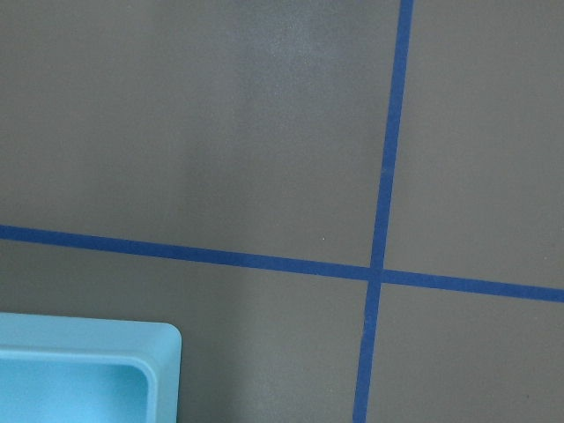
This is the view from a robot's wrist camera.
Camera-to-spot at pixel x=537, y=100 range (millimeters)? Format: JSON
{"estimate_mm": 311}
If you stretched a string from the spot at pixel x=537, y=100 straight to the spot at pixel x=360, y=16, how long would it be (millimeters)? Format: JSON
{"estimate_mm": 150}
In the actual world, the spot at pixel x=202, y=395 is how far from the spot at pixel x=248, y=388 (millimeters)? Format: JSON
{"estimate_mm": 34}
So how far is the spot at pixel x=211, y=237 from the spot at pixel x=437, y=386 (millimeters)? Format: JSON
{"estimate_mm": 203}
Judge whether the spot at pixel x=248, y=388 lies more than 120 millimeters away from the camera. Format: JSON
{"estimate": true}
